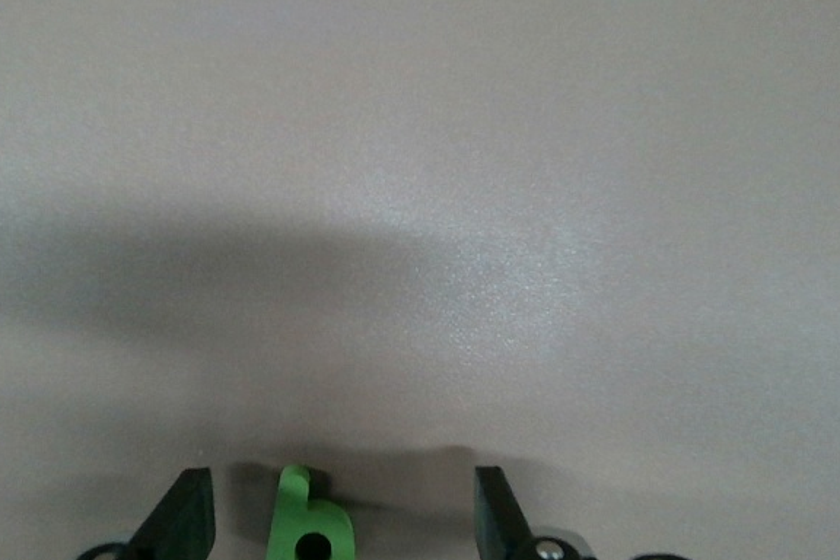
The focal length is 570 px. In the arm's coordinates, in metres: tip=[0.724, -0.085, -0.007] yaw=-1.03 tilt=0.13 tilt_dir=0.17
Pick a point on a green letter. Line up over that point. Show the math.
Green letter: at (308, 549)
Where the gripper would land: (343, 486)
Gap right in the image ≈ -0.011 m
Gap up in the image ≈ -0.016 m
Image right, in the arm's axes = (cos(yaw), sin(yaw)) = (cos(-1.03), sin(-1.03)) = (0.515, -0.857)
Image up, in the arm's axes = (-sin(yaw), cos(yaw)) = (0.857, 0.515)
Move = gap right × image right + gap up × image up = -0.011 × (0.515, -0.857) + (-0.016) × (0.857, 0.515) = (-0.019, 0.001) m
New position = tip + move = (0.724, -0.085) + (-0.019, 0.001) = (0.705, -0.084) m
Length of the move = √((-0.019)² + 0.001²) = 0.019 m
Lined up already (within 0.02 m)? 0.019 < 0.02, so yes
